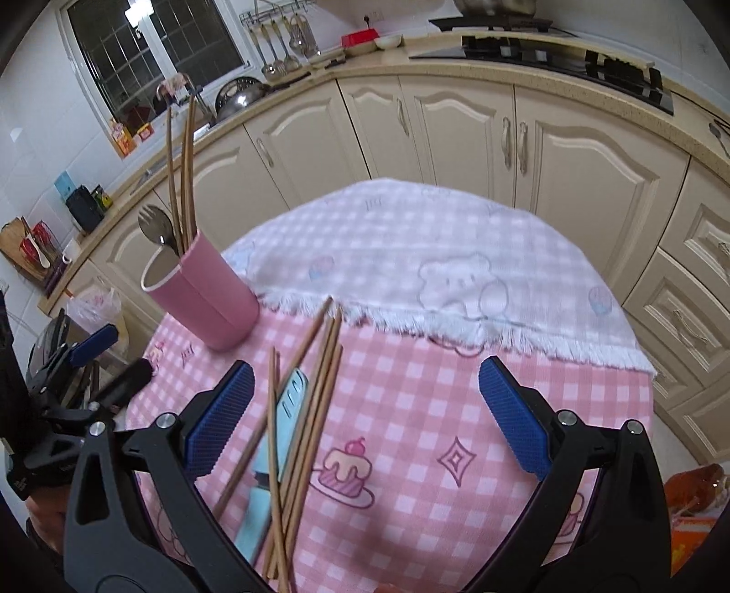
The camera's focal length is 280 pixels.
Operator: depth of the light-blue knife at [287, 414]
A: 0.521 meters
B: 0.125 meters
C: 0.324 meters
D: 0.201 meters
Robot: D
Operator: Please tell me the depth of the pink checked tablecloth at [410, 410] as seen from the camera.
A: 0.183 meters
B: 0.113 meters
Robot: A
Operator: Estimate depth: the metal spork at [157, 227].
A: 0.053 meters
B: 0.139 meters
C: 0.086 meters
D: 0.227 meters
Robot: D
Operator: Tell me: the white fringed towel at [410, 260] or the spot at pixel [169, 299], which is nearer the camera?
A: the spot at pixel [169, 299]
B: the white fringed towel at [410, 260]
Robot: A
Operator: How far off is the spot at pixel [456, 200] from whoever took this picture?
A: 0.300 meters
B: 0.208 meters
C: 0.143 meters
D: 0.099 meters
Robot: A
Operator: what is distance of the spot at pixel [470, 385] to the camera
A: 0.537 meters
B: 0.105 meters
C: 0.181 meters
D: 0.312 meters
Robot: C
